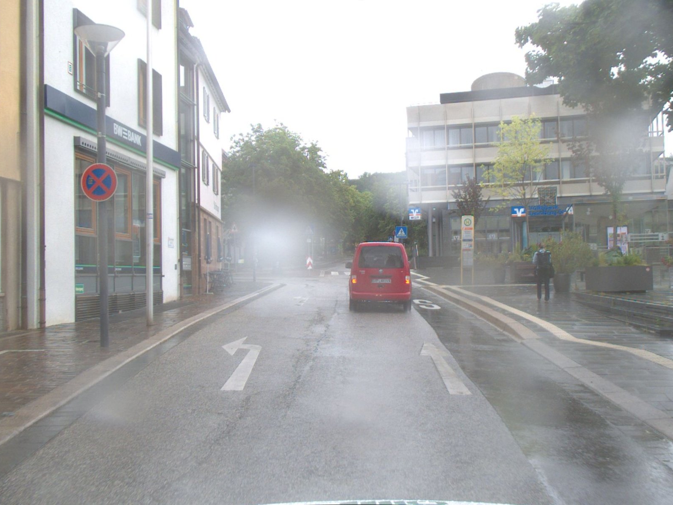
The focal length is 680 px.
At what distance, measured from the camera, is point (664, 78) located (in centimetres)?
1006

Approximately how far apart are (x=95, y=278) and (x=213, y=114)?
16323 millimetres

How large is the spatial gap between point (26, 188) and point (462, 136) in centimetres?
5696

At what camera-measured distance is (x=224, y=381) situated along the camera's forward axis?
827 cm

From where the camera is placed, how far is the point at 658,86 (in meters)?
10.9

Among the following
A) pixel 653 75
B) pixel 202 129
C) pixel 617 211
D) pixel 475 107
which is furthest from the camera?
pixel 475 107

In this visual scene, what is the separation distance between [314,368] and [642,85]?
21.1 ft

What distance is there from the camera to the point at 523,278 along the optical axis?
30569 mm

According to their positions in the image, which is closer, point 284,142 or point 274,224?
point 274,224

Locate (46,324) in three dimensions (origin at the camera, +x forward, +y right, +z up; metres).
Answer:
(14.09, -5.91, -1.40)

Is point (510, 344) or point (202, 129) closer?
point (510, 344)

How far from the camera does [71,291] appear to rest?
596 inches

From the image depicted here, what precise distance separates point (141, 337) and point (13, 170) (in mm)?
4249

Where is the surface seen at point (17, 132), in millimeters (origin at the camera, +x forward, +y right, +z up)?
(13598, -6297, 2251)

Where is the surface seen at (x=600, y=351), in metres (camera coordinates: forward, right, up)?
(10.35, 4.08, -1.46)

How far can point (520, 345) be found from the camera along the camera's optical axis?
464 inches

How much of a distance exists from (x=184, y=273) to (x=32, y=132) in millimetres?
12127

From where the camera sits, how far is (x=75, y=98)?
51.3 feet

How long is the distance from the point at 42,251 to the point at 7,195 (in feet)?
4.18

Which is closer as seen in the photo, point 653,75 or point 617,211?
point 653,75

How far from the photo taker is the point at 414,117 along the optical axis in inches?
2488

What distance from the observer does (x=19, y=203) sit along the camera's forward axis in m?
13.4

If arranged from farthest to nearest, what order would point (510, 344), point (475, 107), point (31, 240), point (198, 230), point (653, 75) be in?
point (475, 107) > point (198, 230) > point (31, 240) > point (510, 344) > point (653, 75)
